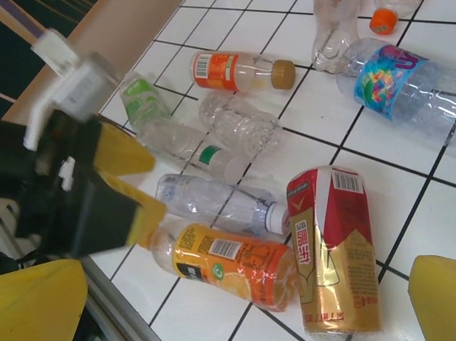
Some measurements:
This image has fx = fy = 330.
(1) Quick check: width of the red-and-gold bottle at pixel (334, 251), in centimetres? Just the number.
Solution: 6.6
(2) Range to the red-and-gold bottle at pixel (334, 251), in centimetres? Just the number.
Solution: 27.3
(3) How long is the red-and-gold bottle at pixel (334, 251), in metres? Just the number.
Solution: 0.136
